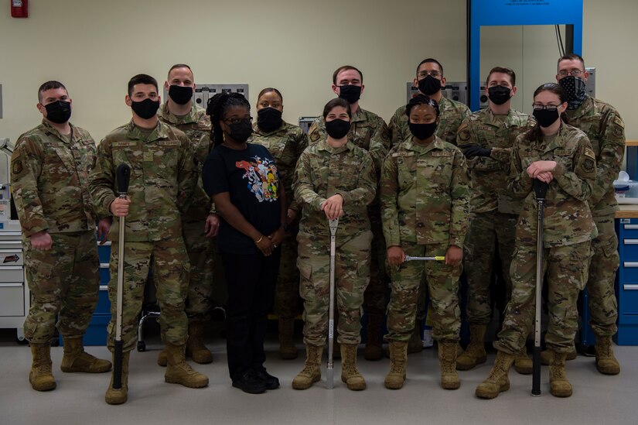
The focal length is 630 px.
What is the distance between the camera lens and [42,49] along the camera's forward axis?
546cm

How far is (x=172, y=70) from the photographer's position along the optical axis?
12.8 feet

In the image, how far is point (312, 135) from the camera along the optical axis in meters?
3.96

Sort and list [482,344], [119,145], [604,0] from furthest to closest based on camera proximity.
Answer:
[604,0] > [482,344] > [119,145]

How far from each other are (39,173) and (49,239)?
391mm

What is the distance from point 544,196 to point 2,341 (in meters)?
3.88

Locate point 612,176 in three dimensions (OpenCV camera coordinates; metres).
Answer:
(1.72, -0.21, 3.71)

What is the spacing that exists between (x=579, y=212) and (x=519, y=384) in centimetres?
103

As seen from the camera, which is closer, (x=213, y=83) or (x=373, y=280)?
(x=373, y=280)

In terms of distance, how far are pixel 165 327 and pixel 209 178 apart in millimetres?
909

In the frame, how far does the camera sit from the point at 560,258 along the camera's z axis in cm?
338

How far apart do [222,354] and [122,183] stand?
1.61 m

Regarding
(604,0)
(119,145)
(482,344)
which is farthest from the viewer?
(604,0)

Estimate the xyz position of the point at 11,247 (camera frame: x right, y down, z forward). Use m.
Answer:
(-2.21, 0.25, 4.53)

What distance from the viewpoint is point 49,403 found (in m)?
3.39

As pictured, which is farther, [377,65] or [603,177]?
[377,65]

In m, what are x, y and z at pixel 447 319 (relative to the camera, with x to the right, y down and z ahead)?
(0.71, 0.59, 3.48)

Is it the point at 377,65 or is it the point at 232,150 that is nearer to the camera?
the point at 232,150

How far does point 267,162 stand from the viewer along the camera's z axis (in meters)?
3.53

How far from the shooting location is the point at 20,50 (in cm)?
546

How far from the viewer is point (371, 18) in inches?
214

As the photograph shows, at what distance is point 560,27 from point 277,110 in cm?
264

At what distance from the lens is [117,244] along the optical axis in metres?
3.36
